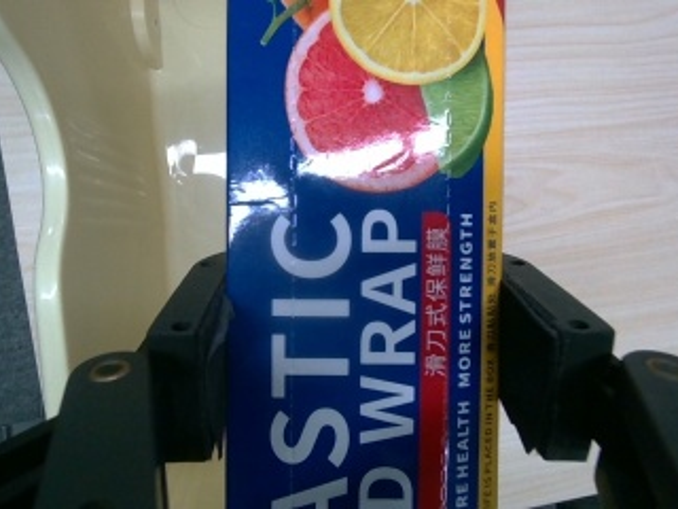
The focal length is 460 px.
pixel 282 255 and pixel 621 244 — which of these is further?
pixel 621 244

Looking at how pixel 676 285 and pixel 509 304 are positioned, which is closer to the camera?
pixel 509 304

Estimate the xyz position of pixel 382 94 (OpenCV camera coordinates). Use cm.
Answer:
(0.8, -3.0, 8.7)

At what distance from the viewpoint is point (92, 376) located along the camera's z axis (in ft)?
0.206

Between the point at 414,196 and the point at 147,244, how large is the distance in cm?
23.4

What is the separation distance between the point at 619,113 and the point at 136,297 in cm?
37.9

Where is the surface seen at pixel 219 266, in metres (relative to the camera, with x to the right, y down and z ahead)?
(-0.025, 0.002, 0.094)

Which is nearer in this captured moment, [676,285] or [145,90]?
[145,90]

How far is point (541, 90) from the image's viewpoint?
360mm

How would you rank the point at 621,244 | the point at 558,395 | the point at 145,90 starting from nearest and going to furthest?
the point at 558,395 → the point at 145,90 → the point at 621,244

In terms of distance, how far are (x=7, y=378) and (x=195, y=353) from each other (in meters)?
1.119

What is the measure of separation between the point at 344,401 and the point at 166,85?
0.967ft

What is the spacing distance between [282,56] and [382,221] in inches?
1.42

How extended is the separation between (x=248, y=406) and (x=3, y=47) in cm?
15.8

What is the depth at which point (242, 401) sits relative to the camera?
8.5 centimetres

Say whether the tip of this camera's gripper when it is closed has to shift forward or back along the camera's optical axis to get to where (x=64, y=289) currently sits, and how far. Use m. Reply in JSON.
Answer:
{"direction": "forward", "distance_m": 0.054}

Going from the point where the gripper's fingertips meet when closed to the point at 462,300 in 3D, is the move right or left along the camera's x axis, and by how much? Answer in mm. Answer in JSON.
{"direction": "right", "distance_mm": 20}

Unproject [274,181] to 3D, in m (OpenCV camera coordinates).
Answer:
(-0.012, -0.014, 0.086)

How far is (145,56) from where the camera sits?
0.975 feet

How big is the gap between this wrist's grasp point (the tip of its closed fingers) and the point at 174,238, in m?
0.233

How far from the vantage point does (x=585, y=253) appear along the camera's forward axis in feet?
1.218

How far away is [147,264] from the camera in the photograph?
0.275 meters

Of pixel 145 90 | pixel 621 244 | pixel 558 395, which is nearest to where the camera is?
pixel 558 395

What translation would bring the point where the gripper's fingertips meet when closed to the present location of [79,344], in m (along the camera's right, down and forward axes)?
(-0.106, 0.028, 0.063)

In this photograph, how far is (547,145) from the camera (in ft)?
1.189

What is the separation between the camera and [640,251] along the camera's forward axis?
379 millimetres

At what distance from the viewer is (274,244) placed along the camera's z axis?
0.086m
